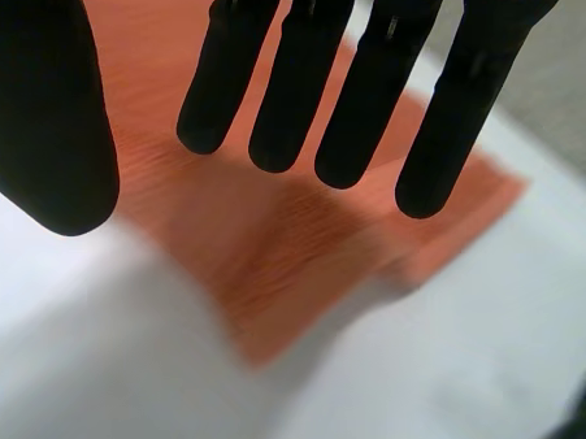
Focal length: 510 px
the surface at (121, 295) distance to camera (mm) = 199
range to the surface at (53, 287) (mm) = 188
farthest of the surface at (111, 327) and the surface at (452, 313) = surface at (452, 313)
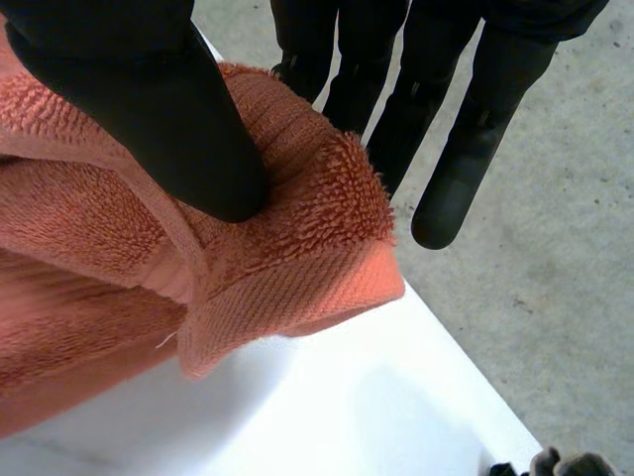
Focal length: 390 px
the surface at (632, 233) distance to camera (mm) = 483
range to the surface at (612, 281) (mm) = 499
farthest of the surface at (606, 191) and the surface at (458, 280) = surface at (458, 280)
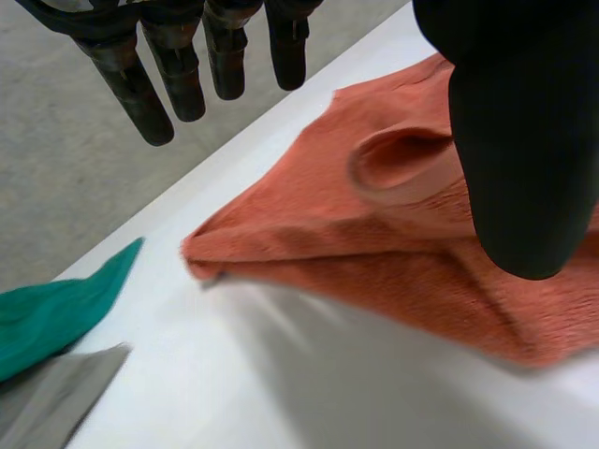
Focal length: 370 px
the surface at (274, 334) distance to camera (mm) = 222
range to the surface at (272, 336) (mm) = 221
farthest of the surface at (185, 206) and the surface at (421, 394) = surface at (185, 206)
